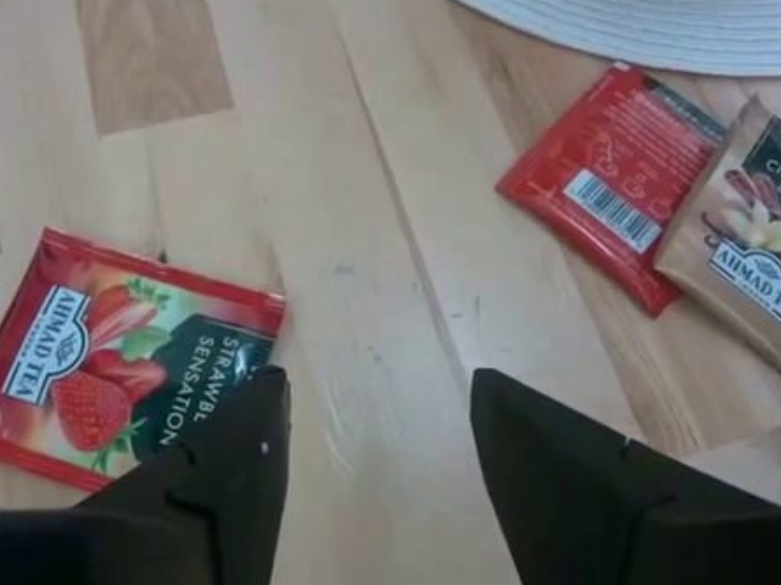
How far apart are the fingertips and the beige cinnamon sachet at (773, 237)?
Approximately 5.9 inches.
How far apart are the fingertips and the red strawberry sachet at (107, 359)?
Approximately 3.4 inches.
